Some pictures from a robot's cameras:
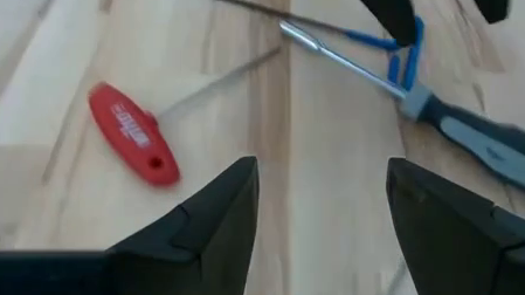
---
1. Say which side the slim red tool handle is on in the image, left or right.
left
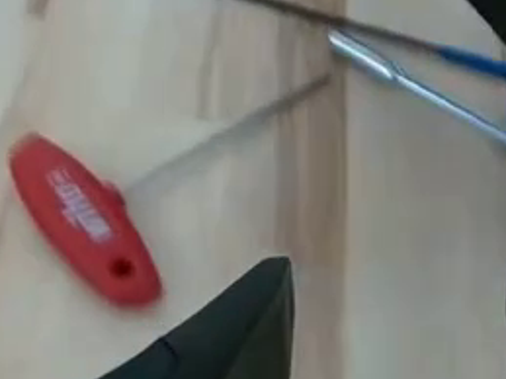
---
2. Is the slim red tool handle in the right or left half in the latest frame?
left
